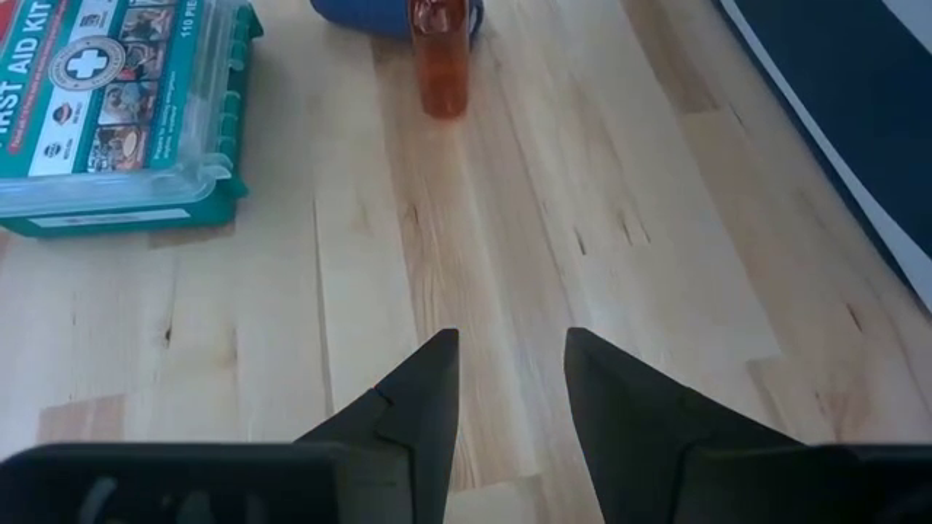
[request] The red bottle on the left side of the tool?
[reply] Yes.
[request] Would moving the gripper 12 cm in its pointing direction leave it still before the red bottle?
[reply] Yes.
